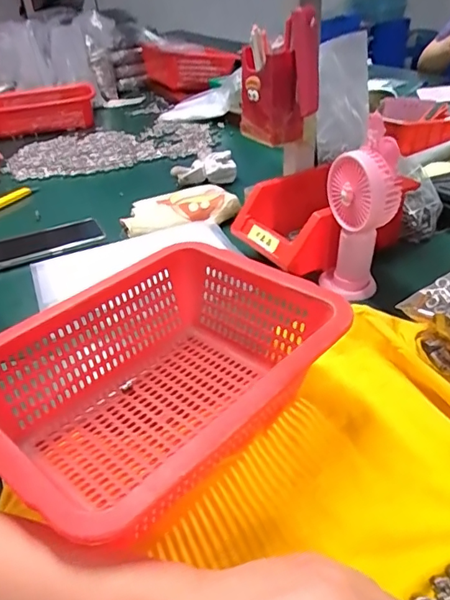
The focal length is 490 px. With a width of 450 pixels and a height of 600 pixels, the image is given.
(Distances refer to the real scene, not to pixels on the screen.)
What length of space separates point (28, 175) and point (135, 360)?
0.693 metres

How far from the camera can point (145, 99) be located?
1.555 metres

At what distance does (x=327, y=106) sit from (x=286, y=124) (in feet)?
0.623

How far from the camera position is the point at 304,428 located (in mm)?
377

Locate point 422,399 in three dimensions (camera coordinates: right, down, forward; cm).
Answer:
(16.2, 8.3, 40.5)

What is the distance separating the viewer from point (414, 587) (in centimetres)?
28.5

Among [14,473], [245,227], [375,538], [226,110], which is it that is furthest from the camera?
[226,110]

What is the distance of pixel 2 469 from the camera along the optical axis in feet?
0.842

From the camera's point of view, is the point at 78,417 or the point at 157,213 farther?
the point at 157,213

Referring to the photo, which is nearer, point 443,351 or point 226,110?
point 443,351

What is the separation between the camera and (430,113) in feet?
2.833

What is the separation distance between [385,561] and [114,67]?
1600 millimetres

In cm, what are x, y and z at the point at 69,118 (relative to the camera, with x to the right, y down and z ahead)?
(-39.8, -46.0, 126.2)

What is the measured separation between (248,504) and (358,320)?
21.7cm

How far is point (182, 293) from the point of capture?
478mm

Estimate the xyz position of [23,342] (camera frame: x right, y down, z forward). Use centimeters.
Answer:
(-15.6, 3.3, 36.4)

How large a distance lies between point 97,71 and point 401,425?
4.867 feet

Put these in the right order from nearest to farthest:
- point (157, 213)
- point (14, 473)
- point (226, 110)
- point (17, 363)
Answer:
point (14, 473) → point (17, 363) → point (157, 213) → point (226, 110)

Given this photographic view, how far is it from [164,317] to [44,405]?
142mm

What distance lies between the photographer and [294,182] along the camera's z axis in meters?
0.652

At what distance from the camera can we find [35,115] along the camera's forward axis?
1.239 m

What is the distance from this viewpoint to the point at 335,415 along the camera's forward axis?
393 mm

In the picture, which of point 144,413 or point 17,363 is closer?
point 17,363
